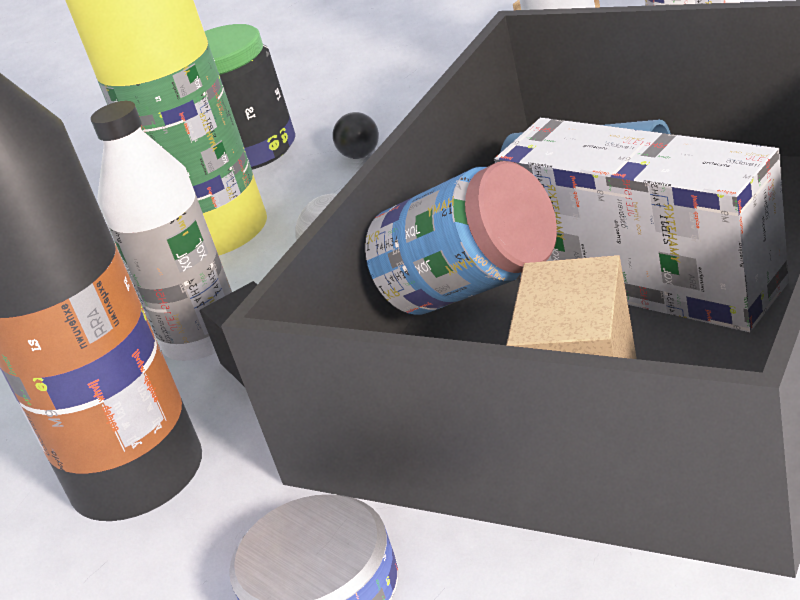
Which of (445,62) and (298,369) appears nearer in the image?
(298,369)

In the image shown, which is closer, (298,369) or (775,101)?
(298,369)

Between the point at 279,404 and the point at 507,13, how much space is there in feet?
1.307

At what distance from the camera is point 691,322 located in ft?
2.570

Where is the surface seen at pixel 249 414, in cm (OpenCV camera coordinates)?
(-9.8, 7.5, 81.8)

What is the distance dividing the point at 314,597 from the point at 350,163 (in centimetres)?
52.5

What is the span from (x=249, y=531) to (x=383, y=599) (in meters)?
0.083

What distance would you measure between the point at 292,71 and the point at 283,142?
0.188 m

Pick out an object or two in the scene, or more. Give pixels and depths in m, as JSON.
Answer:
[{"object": "box", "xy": [666, 215], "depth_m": 0.748}, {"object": "jar", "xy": [461, 238], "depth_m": 0.721}]

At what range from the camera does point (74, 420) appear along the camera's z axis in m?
0.717

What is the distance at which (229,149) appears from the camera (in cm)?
97.2

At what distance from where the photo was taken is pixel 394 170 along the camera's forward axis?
822 mm

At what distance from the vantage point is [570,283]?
27.34 inches

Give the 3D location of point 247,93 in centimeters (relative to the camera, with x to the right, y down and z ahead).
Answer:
(-13.0, -17.6, 106.9)

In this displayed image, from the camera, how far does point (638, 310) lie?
0.806m

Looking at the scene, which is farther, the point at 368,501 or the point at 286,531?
the point at 368,501

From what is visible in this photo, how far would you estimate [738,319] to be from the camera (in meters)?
0.761

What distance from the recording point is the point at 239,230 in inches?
39.26
